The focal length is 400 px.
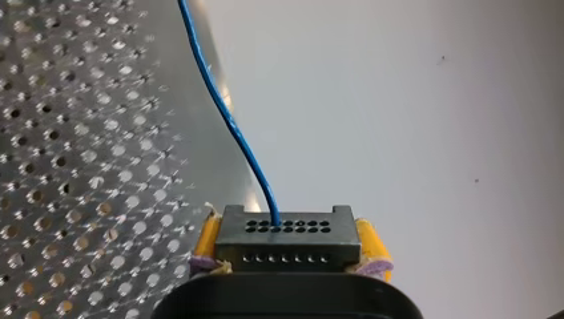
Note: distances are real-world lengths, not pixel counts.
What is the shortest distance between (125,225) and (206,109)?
10.8cm

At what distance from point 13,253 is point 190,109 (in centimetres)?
15.8

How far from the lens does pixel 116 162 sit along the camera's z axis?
0.297 meters

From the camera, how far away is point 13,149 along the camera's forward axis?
0.276 metres

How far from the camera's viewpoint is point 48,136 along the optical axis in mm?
285

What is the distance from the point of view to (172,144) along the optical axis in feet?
1.023

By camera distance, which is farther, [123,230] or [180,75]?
[180,75]

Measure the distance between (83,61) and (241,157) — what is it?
0.451 feet

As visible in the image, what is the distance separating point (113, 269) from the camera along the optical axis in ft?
0.944

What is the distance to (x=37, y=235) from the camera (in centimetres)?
27.5

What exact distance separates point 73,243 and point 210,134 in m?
0.126

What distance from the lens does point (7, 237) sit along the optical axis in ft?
0.883

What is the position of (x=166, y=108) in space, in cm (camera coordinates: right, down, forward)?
(-9.1, -4.9, 31.4)

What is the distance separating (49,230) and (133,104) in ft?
0.351

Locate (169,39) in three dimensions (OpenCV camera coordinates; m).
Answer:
(-0.091, -0.105, 0.320)

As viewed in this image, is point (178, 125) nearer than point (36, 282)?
No

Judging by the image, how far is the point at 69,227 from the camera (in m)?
0.282

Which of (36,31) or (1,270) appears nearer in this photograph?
(1,270)

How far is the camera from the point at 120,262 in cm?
29.0

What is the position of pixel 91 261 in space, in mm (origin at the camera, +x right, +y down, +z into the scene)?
(-136, 64, 284)

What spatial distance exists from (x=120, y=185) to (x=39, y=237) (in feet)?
0.203
